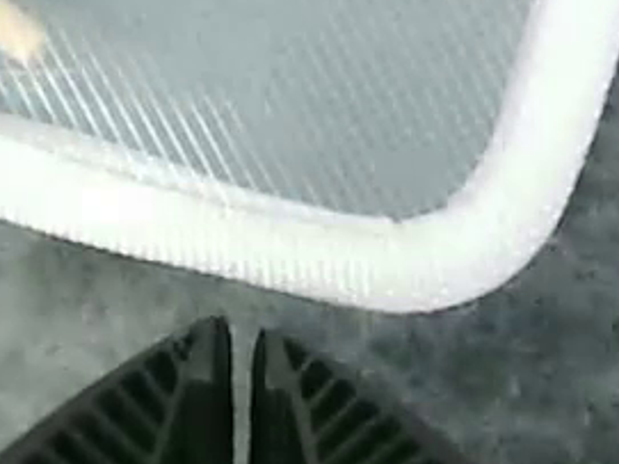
camera-to-point x=501, y=252 distance:
0.126 meters
true distance point x=501, y=252 to point x=126, y=325:
0.053 meters
depth of point x=10, y=302:
0.144 meters
